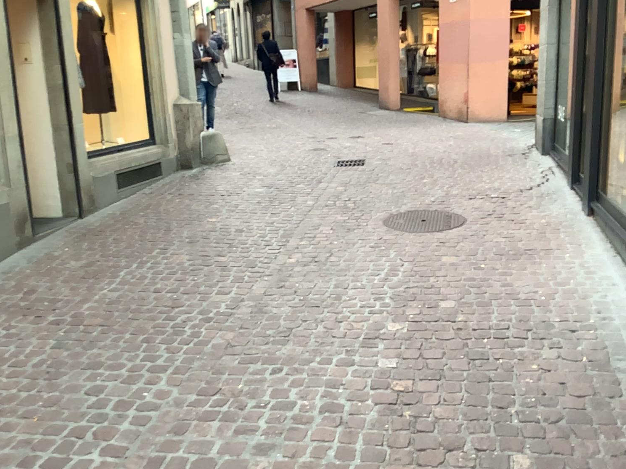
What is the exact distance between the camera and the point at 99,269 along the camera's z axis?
4928 millimetres

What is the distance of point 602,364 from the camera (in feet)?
9.96

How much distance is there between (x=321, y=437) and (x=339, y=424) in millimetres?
114

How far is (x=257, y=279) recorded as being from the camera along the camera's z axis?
4.55 meters

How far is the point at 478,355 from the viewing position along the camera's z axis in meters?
3.24

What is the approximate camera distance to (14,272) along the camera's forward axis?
16.5ft

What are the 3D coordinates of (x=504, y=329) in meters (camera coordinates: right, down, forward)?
(1.00, 0.50, 3.47)

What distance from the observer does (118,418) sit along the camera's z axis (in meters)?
2.93

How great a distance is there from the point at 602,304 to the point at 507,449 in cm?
151

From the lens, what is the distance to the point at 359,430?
271 centimetres

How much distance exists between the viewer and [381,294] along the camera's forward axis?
4.11m

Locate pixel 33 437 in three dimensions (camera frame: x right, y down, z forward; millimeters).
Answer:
(-1157, 840, 2814)

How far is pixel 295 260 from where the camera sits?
4882 mm

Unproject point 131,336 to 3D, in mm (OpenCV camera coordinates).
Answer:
(-1009, 565, 3760)

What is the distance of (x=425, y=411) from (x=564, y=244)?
239cm

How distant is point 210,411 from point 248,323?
95 cm
